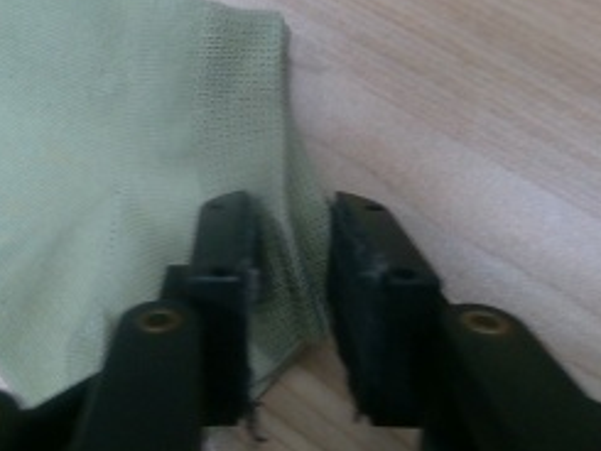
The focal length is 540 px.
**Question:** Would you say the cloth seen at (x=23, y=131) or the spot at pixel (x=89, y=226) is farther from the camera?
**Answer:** It would be the cloth seen at (x=23, y=131).

